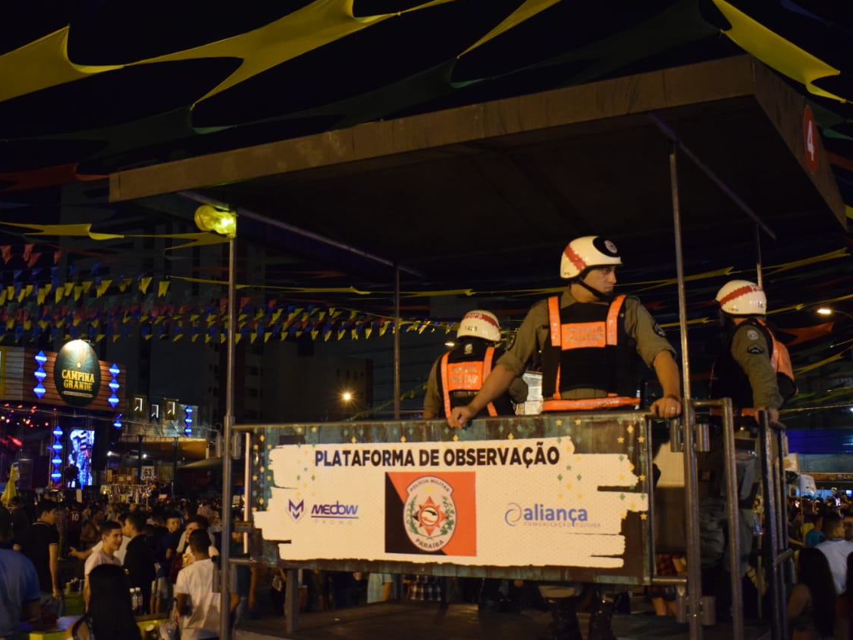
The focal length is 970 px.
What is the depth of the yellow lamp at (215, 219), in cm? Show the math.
Endpoints: (194, 215), (236, 224)
Physical size ≈ 33.0 cm
Apparent size = √((236 − 194)² + (224 − 215)²) = 43 px
Distance from the camera = focal length × physical size / apparent size = 970 × 33.0 / 43 = 744.4 cm
